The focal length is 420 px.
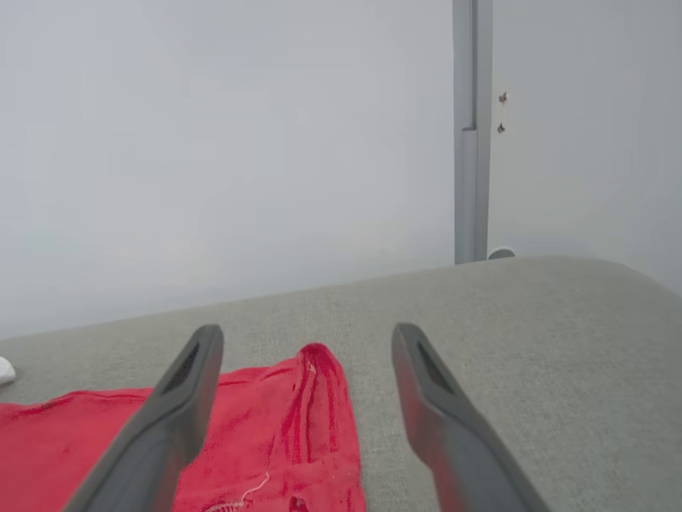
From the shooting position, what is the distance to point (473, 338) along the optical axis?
32.2 centimetres

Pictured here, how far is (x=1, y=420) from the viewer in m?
0.279

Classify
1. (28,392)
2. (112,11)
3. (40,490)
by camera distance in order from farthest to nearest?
(112,11) > (28,392) > (40,490)

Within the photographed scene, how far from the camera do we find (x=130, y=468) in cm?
6.2

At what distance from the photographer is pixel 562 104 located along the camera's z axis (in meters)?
0.543

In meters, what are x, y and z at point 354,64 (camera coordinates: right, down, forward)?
(0.015, -0.224, 0.495)

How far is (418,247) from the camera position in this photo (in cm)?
61.4

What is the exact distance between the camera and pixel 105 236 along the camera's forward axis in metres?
0.549

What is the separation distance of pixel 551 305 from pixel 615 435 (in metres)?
0.136

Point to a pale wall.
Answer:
(94, 129)

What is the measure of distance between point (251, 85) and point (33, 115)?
0.269 meters

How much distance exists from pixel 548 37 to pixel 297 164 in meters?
0.325

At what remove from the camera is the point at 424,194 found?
58.0 cm

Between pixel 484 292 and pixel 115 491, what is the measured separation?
36.2 centimetres

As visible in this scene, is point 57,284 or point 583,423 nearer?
point 583,423

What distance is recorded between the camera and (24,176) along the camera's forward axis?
0.498m

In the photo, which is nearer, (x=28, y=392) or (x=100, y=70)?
(x=28, y=392)

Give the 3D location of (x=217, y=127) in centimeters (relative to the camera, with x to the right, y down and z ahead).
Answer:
(-15.3, -15.9, 50.8)
